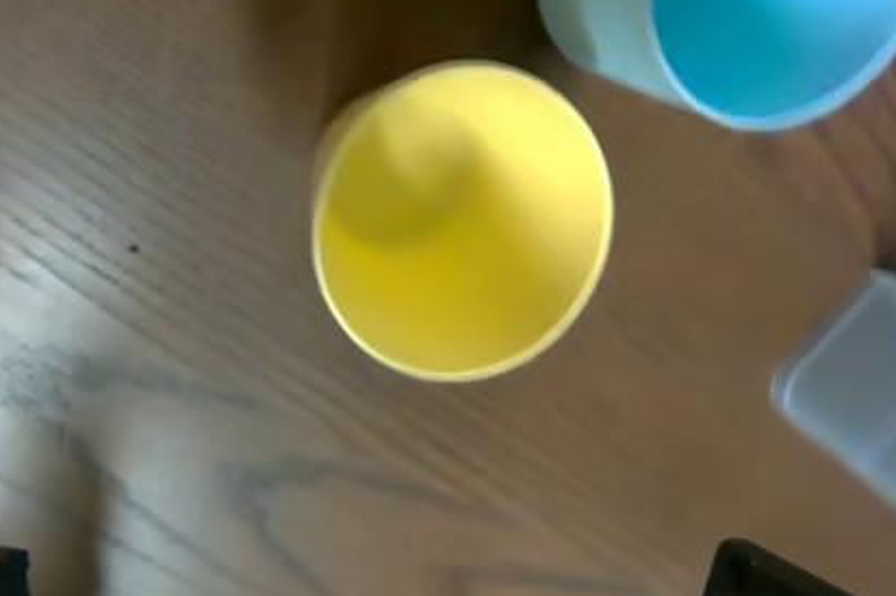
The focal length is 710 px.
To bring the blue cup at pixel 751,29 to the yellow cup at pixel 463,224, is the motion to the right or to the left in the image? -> left
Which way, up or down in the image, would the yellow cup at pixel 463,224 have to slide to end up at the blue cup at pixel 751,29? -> up
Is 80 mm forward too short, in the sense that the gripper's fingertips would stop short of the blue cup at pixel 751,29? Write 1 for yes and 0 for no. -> 1
